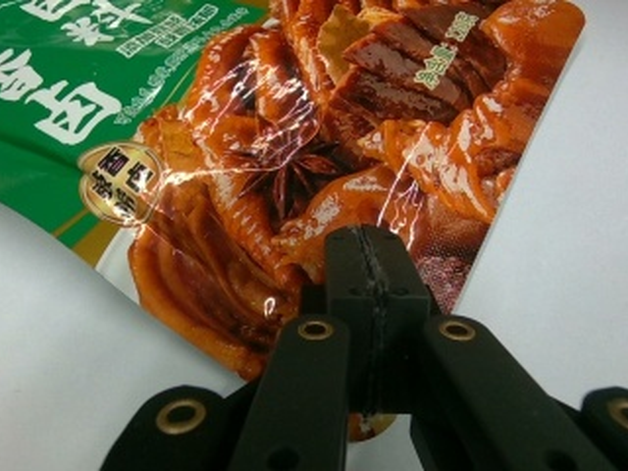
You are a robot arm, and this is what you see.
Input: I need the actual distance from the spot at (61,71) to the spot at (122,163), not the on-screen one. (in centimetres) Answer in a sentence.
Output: The actual distance between the spot at (61,71) and the spot at (122,163) is close to 4.3 centimetres.
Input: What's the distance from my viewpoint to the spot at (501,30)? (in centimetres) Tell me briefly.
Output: The spot at (501,30) sits 14.6 centimetres from the camera.
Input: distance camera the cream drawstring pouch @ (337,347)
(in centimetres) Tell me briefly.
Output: There isn't a cream drawstring pouch in this view.
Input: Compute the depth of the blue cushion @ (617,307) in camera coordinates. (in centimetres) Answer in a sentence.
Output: I'd need a view that shows the blue cushion, and this one doesn't.
